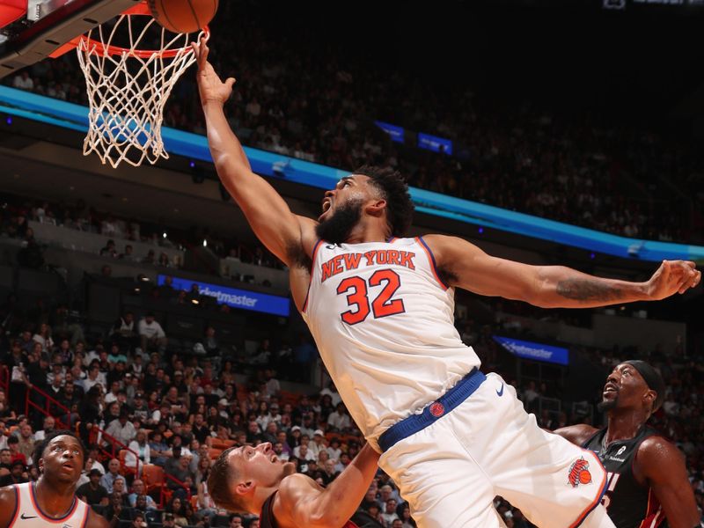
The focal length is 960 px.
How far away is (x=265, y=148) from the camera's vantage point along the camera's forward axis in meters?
19.9

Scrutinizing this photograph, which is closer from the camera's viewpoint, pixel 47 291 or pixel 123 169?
pixel 47 291

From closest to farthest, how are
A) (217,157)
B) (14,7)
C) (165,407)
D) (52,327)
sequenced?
(217,157), (14,7), (165,407), (52,327)

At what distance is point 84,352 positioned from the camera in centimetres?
1307

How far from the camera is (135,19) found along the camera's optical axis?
28.2 ft

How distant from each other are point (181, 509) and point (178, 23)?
6.58 meters

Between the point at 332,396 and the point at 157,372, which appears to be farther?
the point at 332,396

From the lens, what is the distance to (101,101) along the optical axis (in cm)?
576

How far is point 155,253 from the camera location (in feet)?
64.6

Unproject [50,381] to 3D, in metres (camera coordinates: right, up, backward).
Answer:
(-3.74, -1.46, -11.86)

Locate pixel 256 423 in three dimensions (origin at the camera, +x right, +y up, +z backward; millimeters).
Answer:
(-1288, -2155, -12891)

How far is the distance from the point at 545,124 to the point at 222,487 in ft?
81.4

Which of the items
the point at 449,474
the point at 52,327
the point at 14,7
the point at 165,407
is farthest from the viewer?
the point at 52,327

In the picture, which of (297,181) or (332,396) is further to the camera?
(297,181)

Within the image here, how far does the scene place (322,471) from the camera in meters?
11.4

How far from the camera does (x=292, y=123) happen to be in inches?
853

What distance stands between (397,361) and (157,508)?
781cm

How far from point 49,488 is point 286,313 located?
1458 cm

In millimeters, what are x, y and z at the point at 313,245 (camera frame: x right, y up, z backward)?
(-134, 63, -3346)

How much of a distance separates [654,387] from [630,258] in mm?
20281

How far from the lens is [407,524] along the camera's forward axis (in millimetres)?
11672

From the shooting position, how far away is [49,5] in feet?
16.4

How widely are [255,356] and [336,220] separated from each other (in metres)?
14.7
